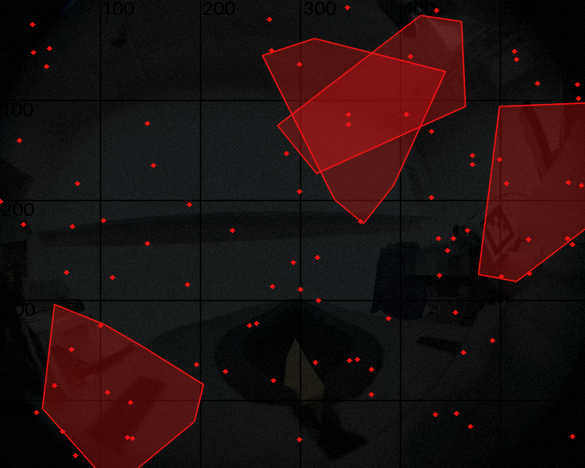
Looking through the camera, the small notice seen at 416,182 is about 61 in away.
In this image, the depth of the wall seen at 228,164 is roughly 31 in.
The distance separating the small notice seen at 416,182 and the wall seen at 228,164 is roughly 93 in.
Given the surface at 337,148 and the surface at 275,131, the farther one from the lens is the surface at 337,148.
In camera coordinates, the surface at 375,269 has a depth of 48 in.
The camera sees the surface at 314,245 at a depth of 42 in.
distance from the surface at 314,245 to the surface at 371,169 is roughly 38 in
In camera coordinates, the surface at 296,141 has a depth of 38 in.
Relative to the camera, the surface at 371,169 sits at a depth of 47 in.
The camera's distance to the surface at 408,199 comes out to 53 in.
